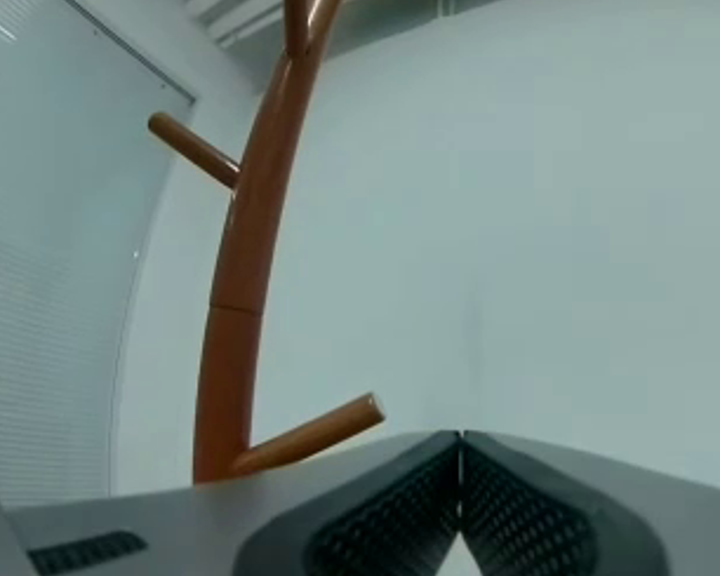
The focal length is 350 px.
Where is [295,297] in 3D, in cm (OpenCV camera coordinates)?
(-19.6, 2.9, 110.9)

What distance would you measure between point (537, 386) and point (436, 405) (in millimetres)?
234

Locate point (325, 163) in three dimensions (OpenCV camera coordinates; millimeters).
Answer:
(-127, -421, 1193)

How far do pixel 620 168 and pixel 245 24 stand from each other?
5.104ft

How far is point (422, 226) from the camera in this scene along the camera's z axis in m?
0.916

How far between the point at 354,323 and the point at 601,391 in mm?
624

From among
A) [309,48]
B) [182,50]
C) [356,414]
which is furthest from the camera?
[182,50]

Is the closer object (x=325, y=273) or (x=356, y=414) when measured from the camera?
(x=356, y=414)

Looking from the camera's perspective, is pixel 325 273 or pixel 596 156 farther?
pixel 325 273

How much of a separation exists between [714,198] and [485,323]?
60.6 centimetres

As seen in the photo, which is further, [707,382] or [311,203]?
[311,203]

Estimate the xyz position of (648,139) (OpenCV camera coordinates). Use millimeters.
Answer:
(672, -357, 616)

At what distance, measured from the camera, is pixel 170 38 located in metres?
1.260

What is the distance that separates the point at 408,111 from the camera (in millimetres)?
1054

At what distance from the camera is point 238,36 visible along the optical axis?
137.9 centimetres

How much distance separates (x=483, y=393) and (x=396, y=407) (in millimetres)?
217

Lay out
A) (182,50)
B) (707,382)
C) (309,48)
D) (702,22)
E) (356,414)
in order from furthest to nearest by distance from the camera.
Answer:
(182,50), (702,22), (707,382), (309,48), (356,414)

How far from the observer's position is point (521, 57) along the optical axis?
2.857 ft

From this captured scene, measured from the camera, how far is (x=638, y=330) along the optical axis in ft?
1.868

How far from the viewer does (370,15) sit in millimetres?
1350

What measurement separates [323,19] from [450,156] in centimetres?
76.3

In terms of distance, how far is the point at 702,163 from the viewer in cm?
53.1

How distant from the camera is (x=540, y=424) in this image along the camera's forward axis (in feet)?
2.126
